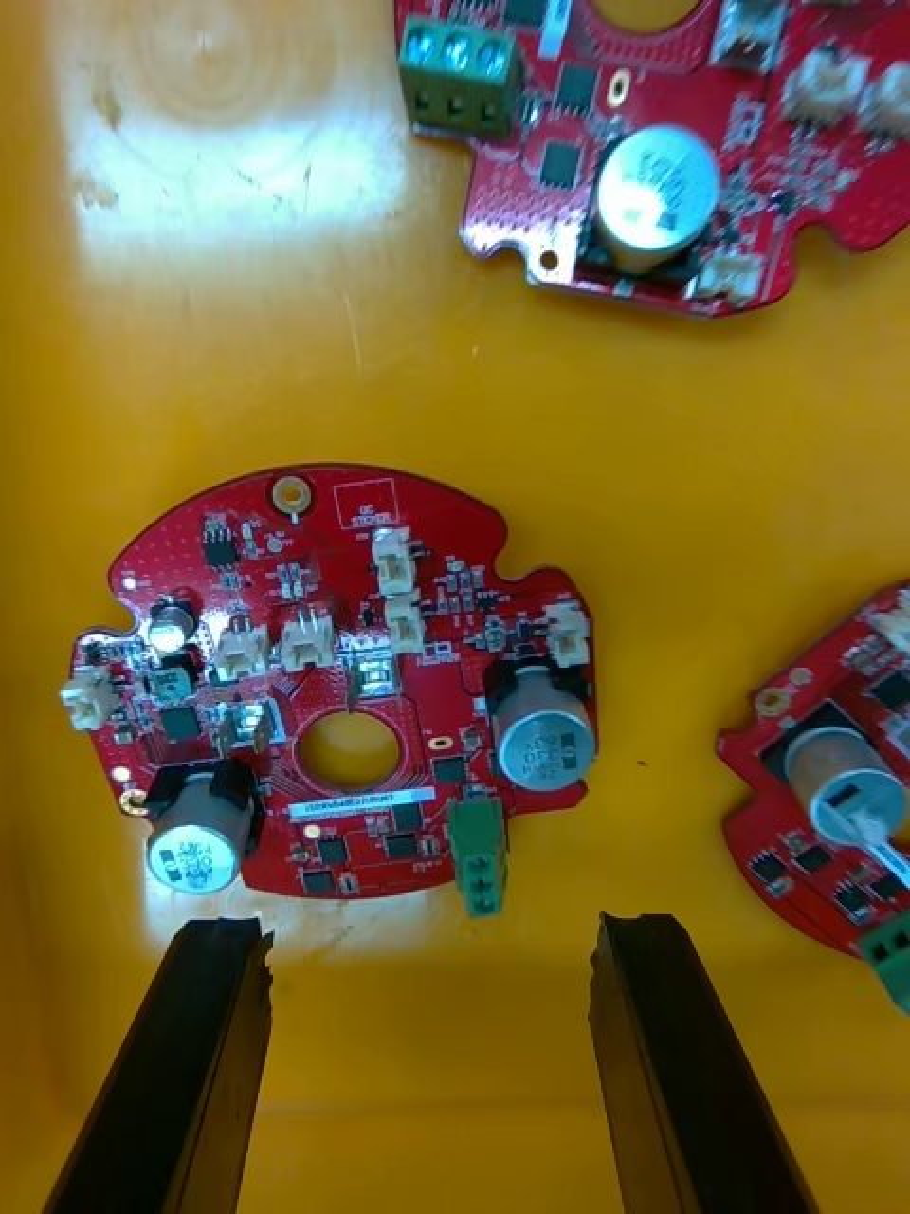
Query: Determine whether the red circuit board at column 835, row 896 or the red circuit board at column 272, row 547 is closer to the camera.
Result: red circuit board at column 272, row 547
